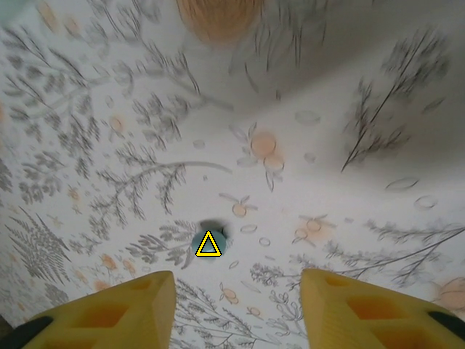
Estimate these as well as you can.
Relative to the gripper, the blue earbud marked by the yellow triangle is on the left.
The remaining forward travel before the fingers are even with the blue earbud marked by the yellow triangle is 60 mm.
